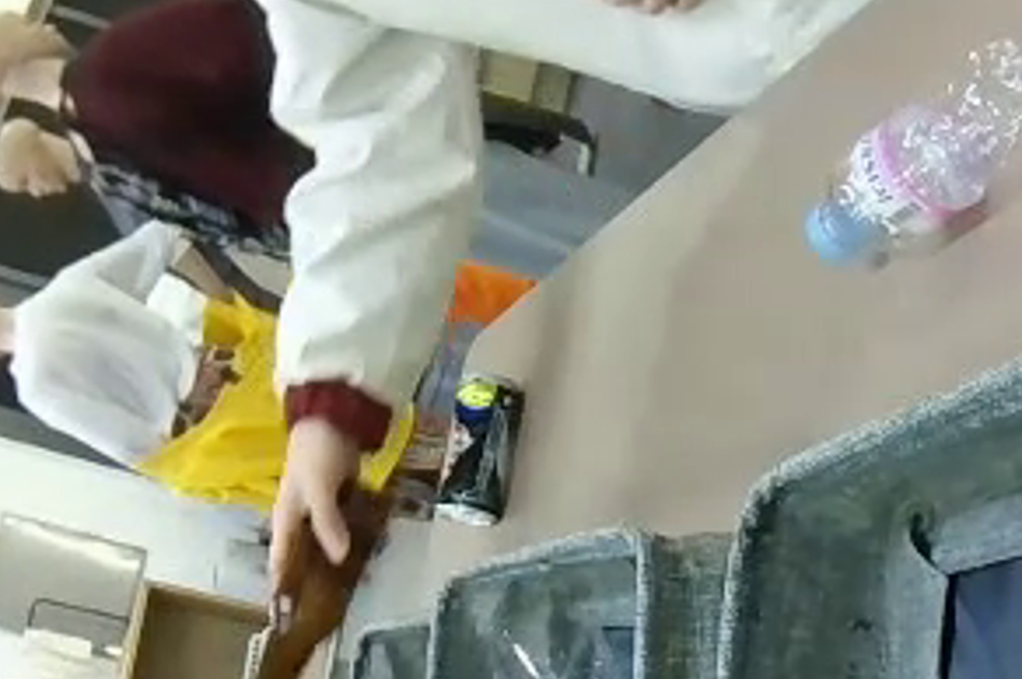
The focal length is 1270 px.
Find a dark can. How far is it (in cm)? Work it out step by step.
Position in the image: (491, 404)
Endpoints: (469, 523), (494, 378)
Size in pixels = √((494 − 469)² + (523 − 378)²) = 147 px
Physical size ≈ 13.3 cm
Depth = focal length × physical size / size in pixels = 1270 × 13.3 / 147 = 114.9 cm
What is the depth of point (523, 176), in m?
2.40
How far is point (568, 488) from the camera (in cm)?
97.0
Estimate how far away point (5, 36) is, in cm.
229.4
